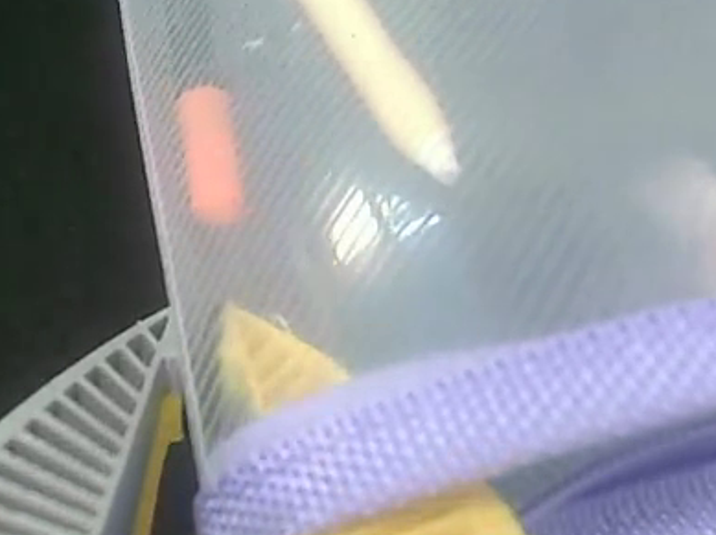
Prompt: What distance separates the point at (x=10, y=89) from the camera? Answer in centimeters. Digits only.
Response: 21.2

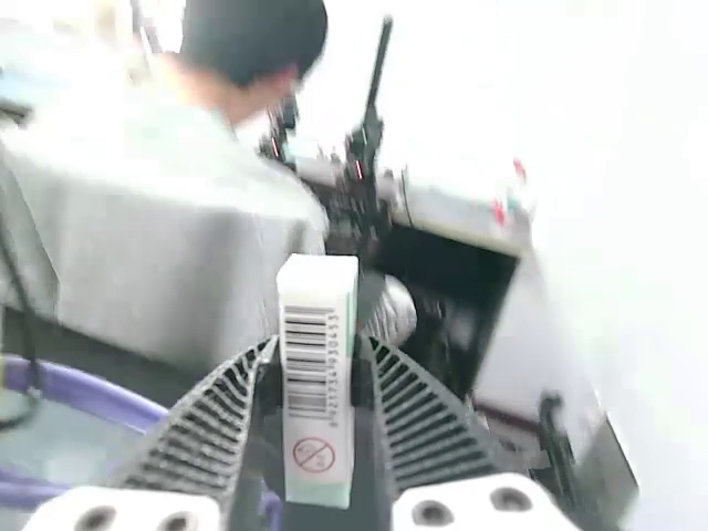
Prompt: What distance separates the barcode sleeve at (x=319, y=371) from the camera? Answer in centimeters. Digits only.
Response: 12.6

